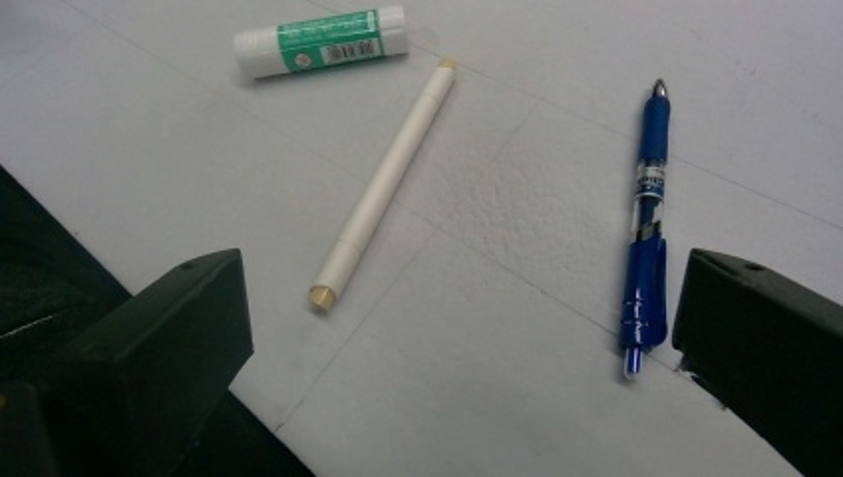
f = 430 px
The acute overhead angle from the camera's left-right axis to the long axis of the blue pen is 74°.
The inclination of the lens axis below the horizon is 63°.
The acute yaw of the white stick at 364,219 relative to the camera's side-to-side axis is 67°.
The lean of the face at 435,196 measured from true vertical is 90°.
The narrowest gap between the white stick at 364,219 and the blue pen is 4 in.
